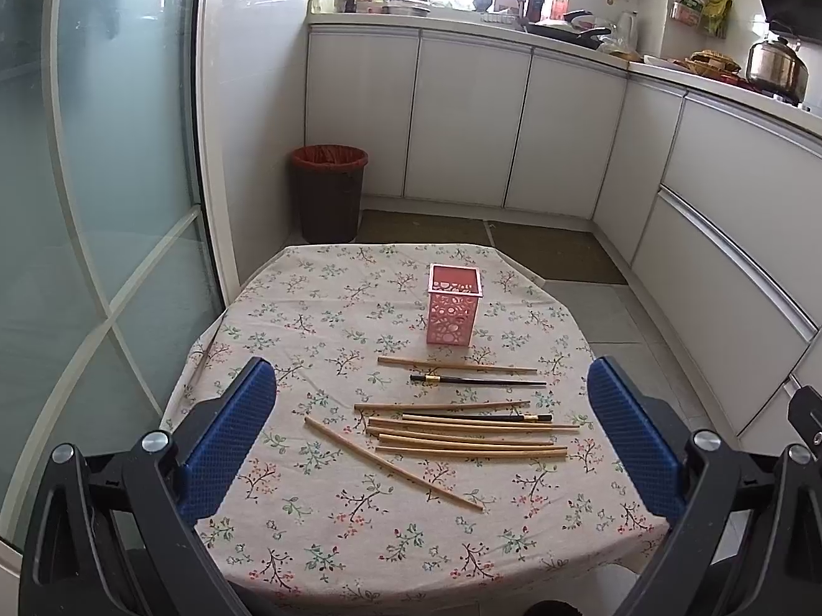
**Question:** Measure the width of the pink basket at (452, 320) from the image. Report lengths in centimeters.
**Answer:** Approximately 7 cm.

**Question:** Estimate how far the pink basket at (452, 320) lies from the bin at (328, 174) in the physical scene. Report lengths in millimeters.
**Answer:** roughly 761 mm

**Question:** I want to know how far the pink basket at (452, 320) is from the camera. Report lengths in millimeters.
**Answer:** Roughly 568 mm.

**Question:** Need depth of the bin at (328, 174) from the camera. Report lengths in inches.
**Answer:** 45 in from the camera.

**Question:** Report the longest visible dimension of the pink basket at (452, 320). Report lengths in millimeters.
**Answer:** close to 122 mm

